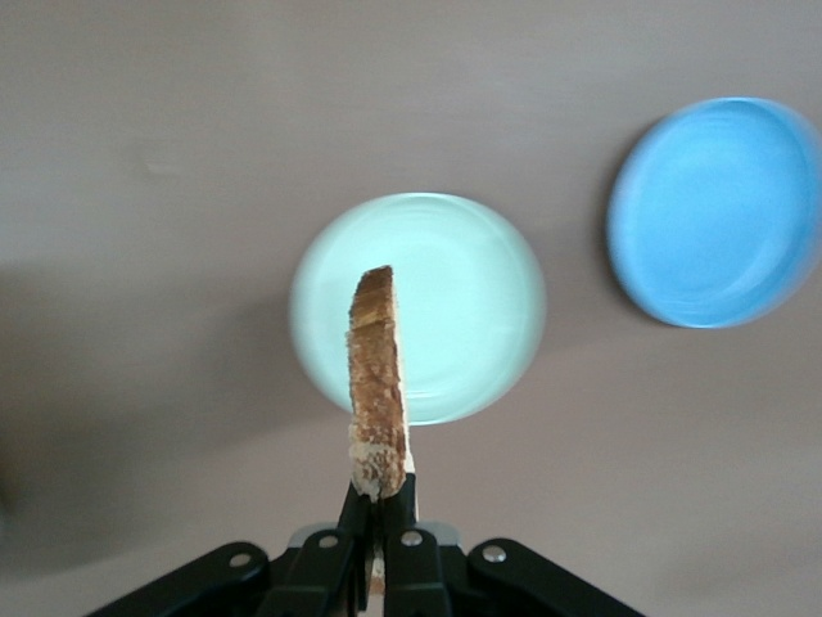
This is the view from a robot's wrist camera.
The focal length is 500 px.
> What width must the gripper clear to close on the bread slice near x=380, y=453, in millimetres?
Approximately 17 millimetres
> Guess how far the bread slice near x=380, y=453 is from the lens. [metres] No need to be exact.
Approximately 0.15 metres
